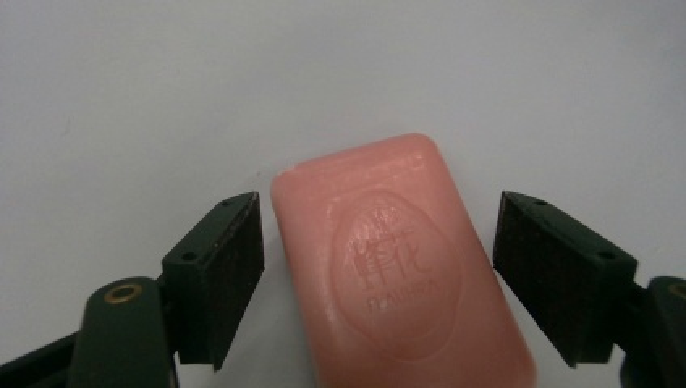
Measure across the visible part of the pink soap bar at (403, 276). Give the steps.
Real size ≈ 5.0 cm
Endpoints: (300, 303), (485, 256)
Apparent size = √((485 - 300)² + (303 - 256)²) = 191 px
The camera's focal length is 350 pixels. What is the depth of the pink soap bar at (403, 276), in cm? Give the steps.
Distance from the camera = focal length × real size / apparent size = 350 × 5.0 / 191 = 9.2 cm
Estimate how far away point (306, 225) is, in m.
0.10
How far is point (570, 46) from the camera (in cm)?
15.0
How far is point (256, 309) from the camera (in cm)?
11.4
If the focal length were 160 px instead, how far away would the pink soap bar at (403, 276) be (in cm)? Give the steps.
Distance from the camera = focal length × real size / apparent size = 160 × 5.0 / 191 = 4.2 cm
